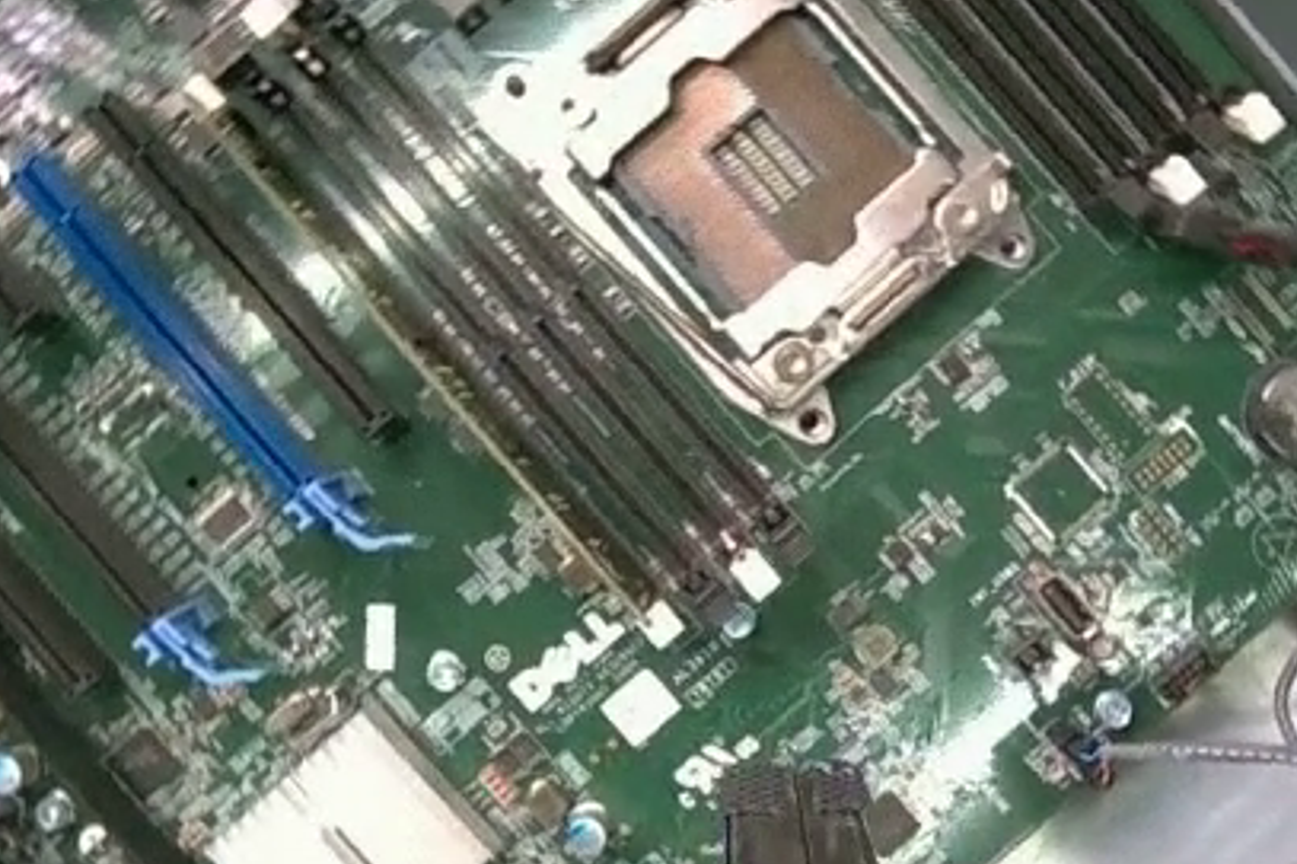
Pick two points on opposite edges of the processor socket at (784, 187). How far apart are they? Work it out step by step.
True size ≈ 8.4 cm
Edges: (630, 15), (898, 314)
Apparent size = sqrt((898 - 630)^2 + (314 - 15)^2) = 402 px
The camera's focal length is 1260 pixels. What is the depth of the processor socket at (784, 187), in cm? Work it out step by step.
Depth = focal length * true size / apparent size = 1260 * 8.4 / 402 = 26.3 cm
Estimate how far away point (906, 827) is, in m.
0.27
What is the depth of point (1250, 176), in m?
0.27
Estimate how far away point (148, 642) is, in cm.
25.2
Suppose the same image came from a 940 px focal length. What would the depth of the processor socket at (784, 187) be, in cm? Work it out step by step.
Depth = focal length * true size / apparent size = 940 * 8.4 / 402 = 19.6 cm
